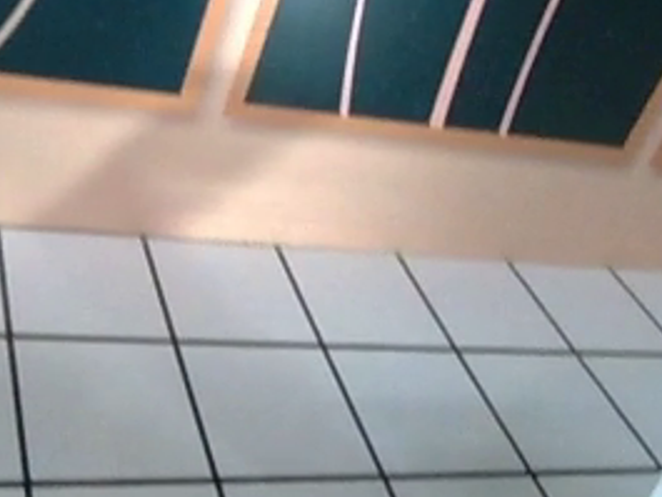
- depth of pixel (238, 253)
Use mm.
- 693 mm
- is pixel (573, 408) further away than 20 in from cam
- yes
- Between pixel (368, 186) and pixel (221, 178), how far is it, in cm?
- 11.1 cm
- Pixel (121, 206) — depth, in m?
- 0.645 m
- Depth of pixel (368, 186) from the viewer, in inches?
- 27.9 in
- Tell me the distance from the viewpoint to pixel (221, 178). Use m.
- 0.659 m
